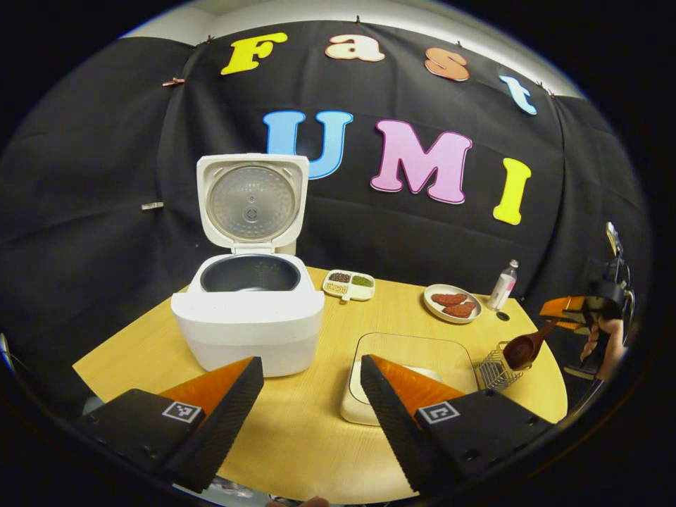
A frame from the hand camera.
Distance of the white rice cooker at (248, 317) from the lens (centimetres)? The depth is 24.8 cm.
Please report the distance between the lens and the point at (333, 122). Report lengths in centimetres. Roughly 66.8 cm.
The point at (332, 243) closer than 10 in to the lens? No
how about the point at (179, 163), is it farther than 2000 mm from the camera No
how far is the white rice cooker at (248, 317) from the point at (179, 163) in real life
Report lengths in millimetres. It comes to 892 mm.
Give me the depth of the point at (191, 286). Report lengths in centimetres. Depth: 35.0 cm.
